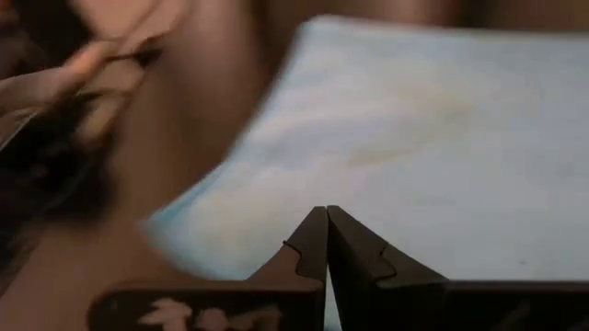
> the spot at pixel [377, 52] vs the spot at pixel [384, 257], which is further away
The spot at pixel [377, 52].
> Find the depth of the spot at pixel [560, 279]. (in inches)
4.4 inches.
> Quick one: depth of the spot at pixel [154, 242]? (in inches)
6.2 inches.
> distance from the spot at pixel [560, 279] to the spot at pixel [154, 242]? (in inches)
7.1 inches.
> Say the depth of the spot at pixel [271, 111]. (in inches)
7.7 inches.
> Between the spot at pixel [574, 190] and the spot at pixel [384, 257], what's the distance? (in inches)
4.8 inches.
